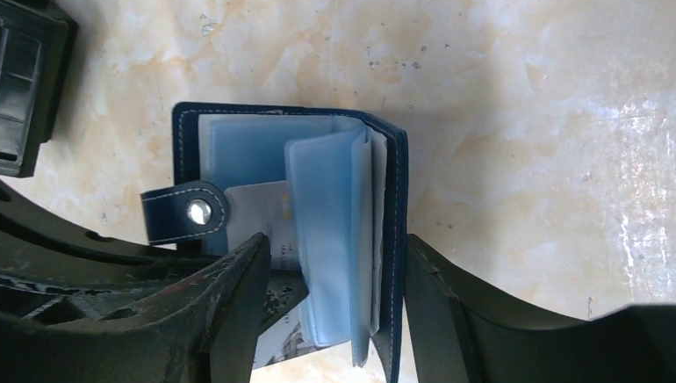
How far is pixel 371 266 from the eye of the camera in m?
0.15

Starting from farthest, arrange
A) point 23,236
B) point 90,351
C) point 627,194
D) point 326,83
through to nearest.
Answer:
point 326,83 → point 627,194 → point 23,236 → point 90,351

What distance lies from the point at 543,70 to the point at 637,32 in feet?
0.11

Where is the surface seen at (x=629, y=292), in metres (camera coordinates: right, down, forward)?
(0.121, 0.042, 0.153)

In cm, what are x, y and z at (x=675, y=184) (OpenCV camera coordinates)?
(12.8, -0.2, 13.9)

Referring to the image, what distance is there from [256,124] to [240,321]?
73 mm

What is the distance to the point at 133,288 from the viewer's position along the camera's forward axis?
0.12 m

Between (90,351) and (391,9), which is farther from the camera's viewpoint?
(391,9)

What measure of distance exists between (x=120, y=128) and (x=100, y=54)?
5.0 centimetres

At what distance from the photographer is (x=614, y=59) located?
0.455 ft

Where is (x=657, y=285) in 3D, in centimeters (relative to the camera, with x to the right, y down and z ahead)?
(12.8, 3.8, 14.9)

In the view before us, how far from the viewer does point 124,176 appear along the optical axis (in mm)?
270

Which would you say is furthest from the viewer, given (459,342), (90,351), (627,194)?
(627,194)

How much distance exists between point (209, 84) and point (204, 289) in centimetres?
16.3

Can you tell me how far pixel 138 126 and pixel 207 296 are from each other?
208 millimetres

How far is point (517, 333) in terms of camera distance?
0.05 metres

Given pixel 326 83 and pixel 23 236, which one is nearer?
pixel 23 236

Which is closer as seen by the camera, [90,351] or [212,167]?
[90,351]

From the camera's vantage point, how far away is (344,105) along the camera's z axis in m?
0.19

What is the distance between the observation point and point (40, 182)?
31.6 centimetres

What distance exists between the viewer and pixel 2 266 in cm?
10.3

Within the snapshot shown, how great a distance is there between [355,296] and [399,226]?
0.04 m

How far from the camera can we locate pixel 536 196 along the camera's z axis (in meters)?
0.16
